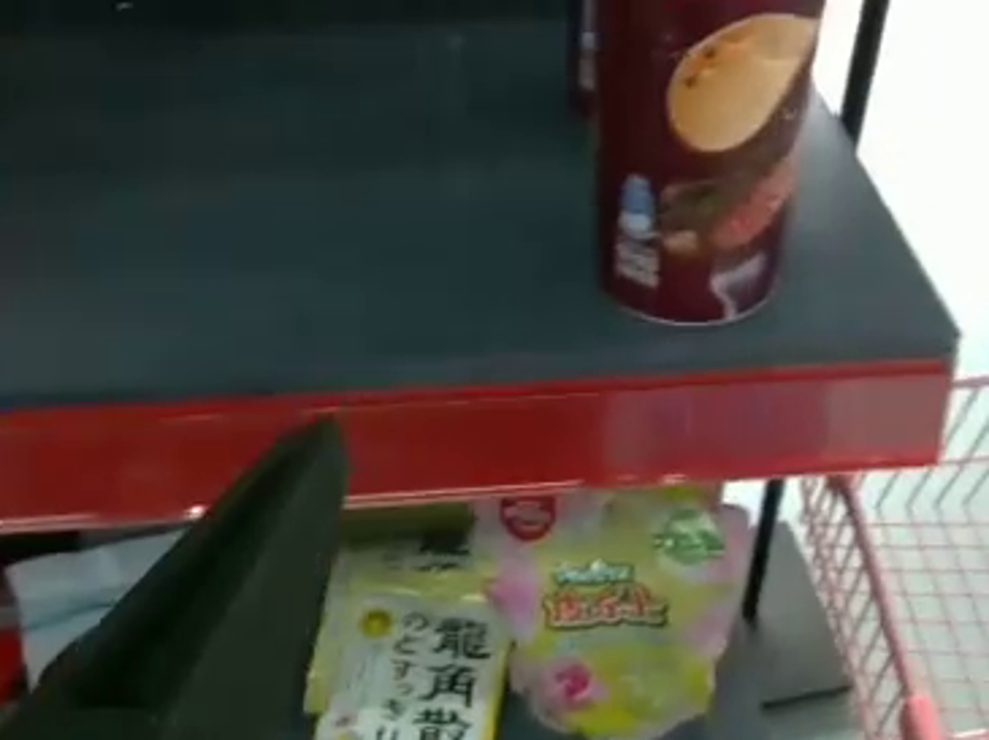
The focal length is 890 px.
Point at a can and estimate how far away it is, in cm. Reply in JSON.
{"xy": [708, 47], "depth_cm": 23.6}
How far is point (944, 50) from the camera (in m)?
2.588
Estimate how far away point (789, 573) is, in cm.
131.2
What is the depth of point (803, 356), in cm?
29.9
